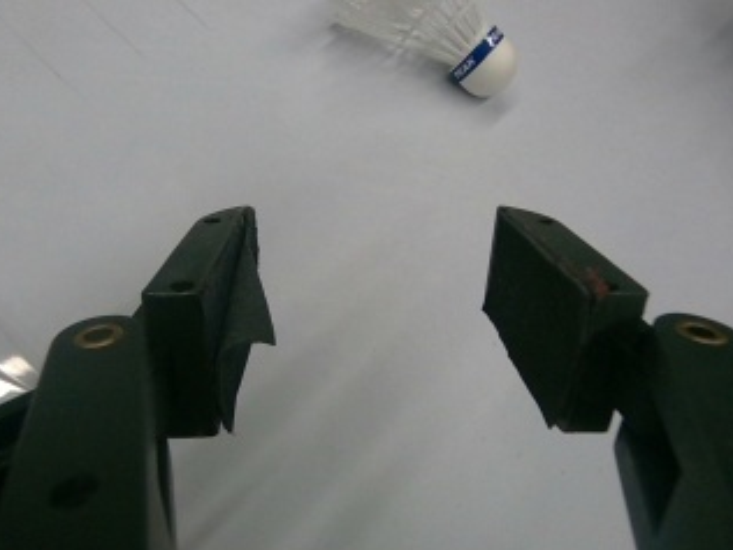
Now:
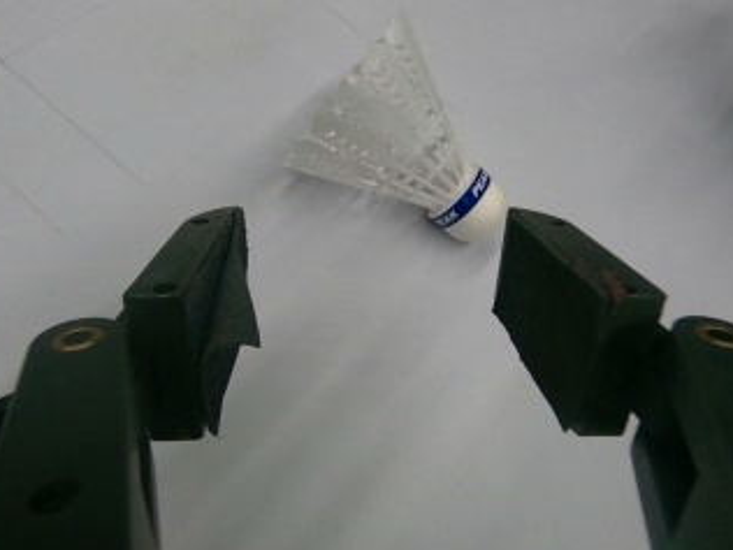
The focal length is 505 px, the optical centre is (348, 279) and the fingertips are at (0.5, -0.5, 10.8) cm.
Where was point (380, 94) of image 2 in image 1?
out of view
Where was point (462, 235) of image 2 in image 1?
[478, 87]
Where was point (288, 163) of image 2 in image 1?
[329, 24]
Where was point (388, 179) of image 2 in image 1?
[415, 34]
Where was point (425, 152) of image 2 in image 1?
[448, 7]
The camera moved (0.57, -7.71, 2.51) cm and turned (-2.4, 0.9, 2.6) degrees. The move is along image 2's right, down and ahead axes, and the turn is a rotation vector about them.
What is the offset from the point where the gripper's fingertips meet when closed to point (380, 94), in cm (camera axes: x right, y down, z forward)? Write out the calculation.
Match in image 1: out of view, so can't triangulate
Depth ≈ 14.9 cm
Right of the camera = (x - centre x) · depth / focal length = (380 - 348) · 14.9 / 505 = 0.9 cm
Down from the camera = (y - centre y) · depth / focal length = (94 - 279) · 14.9 / 505 = -5.5 cm
Offset = (right, down, depth) - fingertips = (0.9, -5.5, 14.9) - (0.5, -0.5, 10.8) = (0.4, -5.0, 4.1) cm
Between the fingers? no
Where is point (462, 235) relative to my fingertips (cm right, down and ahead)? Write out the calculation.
Match in image 1: (478, 87)
Lens distortion: small
With the camera's turn undone = (478, 87) rotated by (2.4, -0.9, -2.6) degrees = (462, 58)
Parallax in y = 58 - 235 = -177 px
Pixels from centre = 58 - 279 = -221 px
Depth = (focal length · move down - pixels from centre · move ahead) / parallax = (505 · (-7.71) - (-221) · 2.51) / (-177) = (-3893.55 - (-554.71)) / (-177) = -3338.84 / (-177) = 18.9 cm
Right of the camera = (x - centre x) · depth / focal length = (462 - 348) · 18.9 / 505 = 4.3 cm
Down from the camera = (y - centre y) · depth / focal length = (235 - 279) · 18.9 / 505 = -1.6 cm
Offset = (right, down, depth) - fingertips = (4.3, -1.6, 18.9) - (0.5, -0.5, 10.8) = (3.8, -1.1, 8.1) cm
Between the fingers? no
